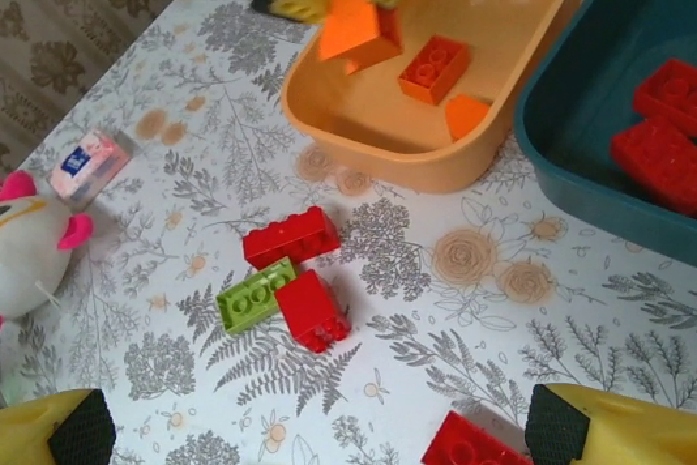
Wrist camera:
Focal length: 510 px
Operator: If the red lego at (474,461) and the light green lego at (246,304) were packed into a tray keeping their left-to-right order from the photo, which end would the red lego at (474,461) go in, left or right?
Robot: right
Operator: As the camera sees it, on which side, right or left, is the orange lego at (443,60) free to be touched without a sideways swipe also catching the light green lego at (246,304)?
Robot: right
